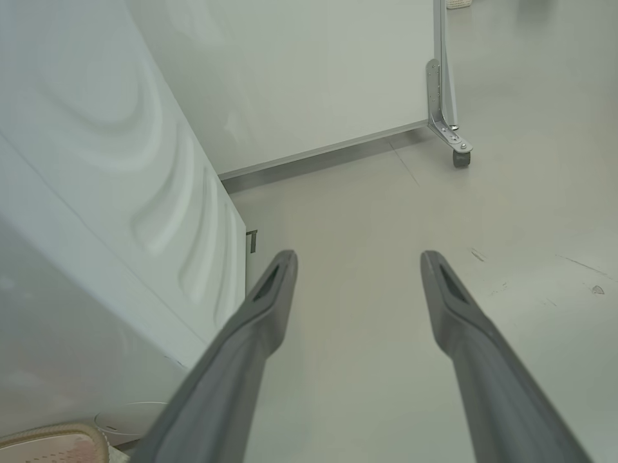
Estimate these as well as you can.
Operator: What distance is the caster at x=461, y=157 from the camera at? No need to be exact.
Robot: 79 centimetres
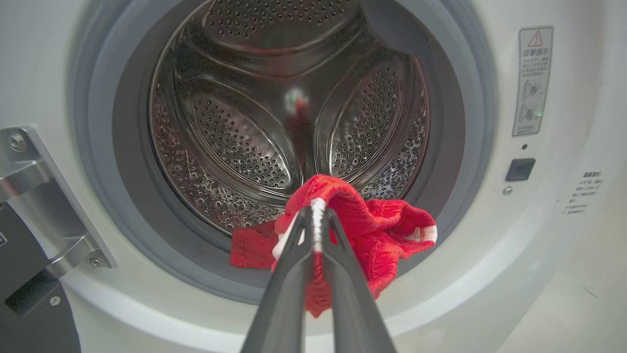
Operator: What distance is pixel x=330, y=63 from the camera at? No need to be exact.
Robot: 43 centimetres
